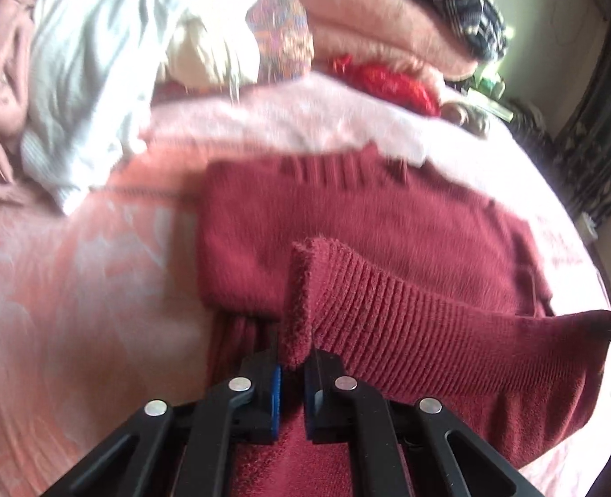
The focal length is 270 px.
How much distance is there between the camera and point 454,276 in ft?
0.911

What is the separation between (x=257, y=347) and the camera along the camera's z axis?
191 mm

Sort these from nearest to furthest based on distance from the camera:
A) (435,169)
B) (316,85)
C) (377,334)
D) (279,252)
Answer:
(377,334), (279,252), (435,169), (316,85)

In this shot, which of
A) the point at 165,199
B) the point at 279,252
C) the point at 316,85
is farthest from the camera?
the point at 316,85

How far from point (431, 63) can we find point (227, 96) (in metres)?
0.572

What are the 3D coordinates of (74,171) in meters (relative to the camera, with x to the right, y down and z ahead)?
(-0.251, -0.089, 0.212)

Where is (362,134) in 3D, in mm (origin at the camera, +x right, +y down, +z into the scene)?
(99, -196, 435)

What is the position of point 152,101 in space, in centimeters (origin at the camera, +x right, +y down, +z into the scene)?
(-25.7, -25.7, 36.8)

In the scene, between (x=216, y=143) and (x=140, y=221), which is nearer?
(x=140, y=221)

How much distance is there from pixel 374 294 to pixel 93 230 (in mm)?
288

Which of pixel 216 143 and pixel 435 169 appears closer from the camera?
pixel 216 143

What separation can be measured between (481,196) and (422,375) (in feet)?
1.193

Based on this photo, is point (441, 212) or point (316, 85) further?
point (316, 85)

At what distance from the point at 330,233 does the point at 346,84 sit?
500 millimetres

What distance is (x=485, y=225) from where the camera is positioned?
0.343 metres

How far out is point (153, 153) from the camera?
0.313 m

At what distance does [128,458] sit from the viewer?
44mm

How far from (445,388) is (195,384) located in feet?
0.569

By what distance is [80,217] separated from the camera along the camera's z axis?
23.8 cm

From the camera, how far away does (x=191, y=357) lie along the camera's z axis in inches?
7.33

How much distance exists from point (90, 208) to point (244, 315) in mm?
236

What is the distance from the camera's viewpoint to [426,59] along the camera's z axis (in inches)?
22.34

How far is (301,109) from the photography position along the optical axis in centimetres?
44.6
